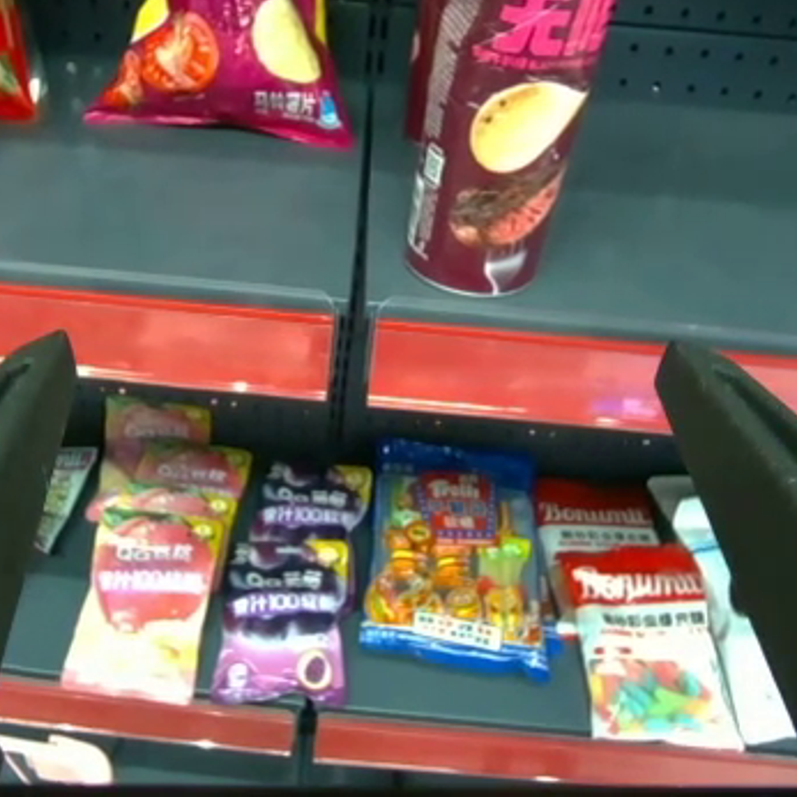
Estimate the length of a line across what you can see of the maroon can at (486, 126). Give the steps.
Real span ≈ 6.3 cm
Edges: (424, 121), (576, 134)
Apparent span = √((576 − 424)² + (134 − 121)²) = 153 px
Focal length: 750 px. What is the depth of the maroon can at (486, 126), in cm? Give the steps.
Distance from the camera = focal length × real span / apparent span = 750 × 6.3 / 153 = 30.9 cm
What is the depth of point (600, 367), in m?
0.327
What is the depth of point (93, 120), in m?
0.470
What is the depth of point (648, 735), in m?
0.606
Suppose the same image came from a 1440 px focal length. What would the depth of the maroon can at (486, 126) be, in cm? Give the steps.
Distance from the camera = focal length × real span / apparent span = 1440 × 6.3 / 153 = 59.3 cm
